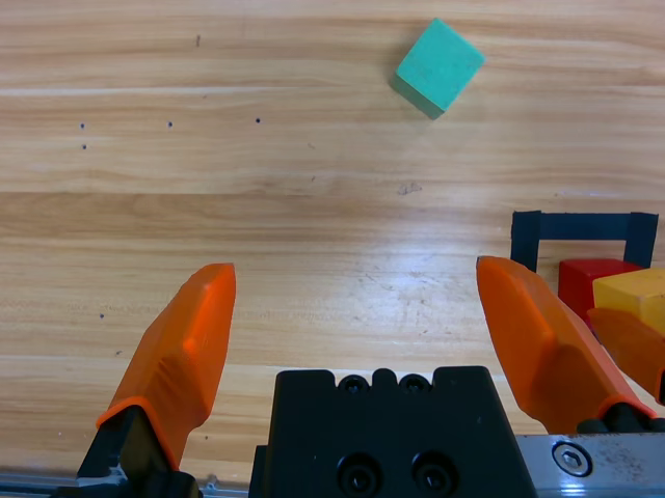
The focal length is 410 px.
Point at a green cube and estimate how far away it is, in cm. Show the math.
Pixel: (442, 62)
Edges: (411, 50), (462, 89)
Size in the image = √((462 - 411)² + (89 - 50)²) = 64 px
Actual size ≈ 3.9 cm
Depth = focal length · actual size / size in the image = 410 · 3.9 / 64 = 25.0 cm
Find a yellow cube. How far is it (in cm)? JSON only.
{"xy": [636, 293], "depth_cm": 22.1}
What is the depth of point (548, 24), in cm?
27.4
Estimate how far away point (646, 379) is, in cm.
19.0
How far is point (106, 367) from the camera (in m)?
0.35
